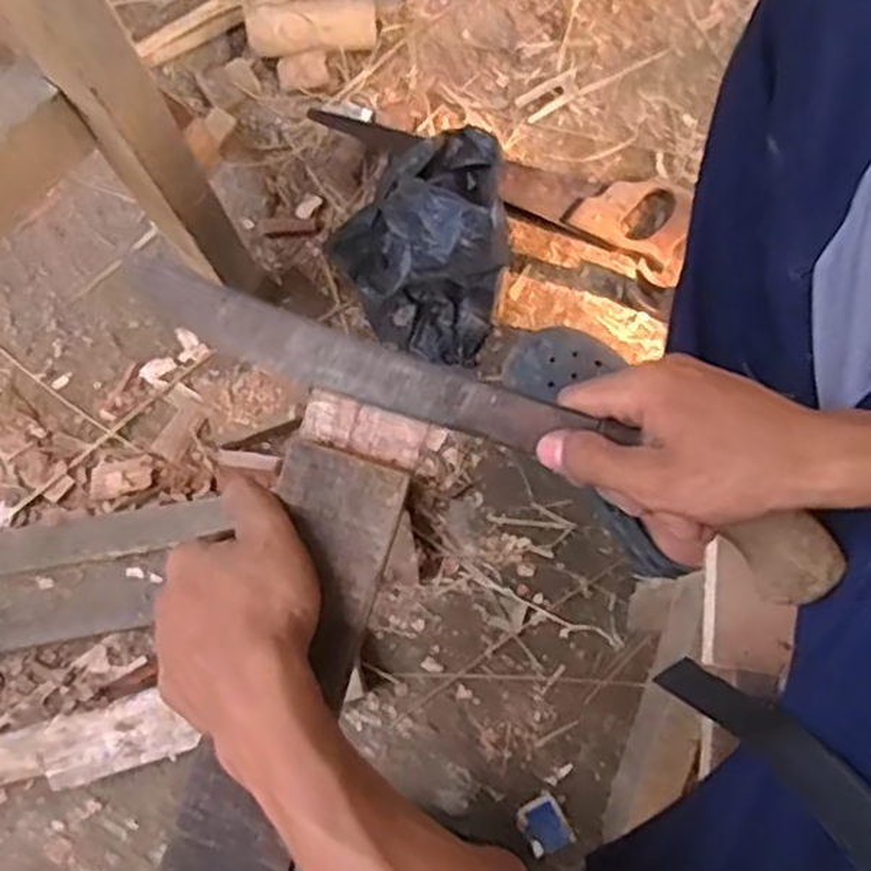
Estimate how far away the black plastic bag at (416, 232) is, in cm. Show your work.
Opposite edges: (466, 125), (465, 367)
Actual size ≈ 23.0 cm
Apparent size = √((466 - 465)² + (367 - 125)²) = 242 px
Focal length ≈ 830 px
Depth = focal length · actual size / apparent size = 830 · 23.0 / 242 = 78.9 cm
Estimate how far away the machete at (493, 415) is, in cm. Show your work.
Opposite edges: (134, 261), (843, 574)
Actual size ≈ 36.8 cm
Apparent size = √((843 - 134)² + (574 - 261)²) = 775 px
Depth = focal length · actual size / apparent size = 830 · 36.8 / 775 = 39.4 cm
